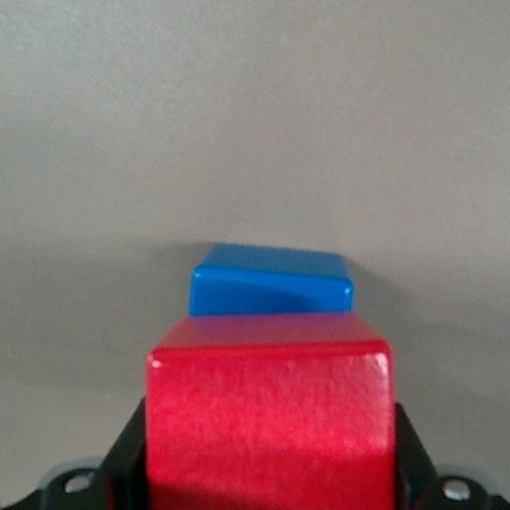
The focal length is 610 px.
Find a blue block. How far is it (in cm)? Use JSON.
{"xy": [270, 283], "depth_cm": 18.4}
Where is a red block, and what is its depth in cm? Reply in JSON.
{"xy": [270, 439], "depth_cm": 13.1}
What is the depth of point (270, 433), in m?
0.13
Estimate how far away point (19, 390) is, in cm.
22.8
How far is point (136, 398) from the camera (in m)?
0.23
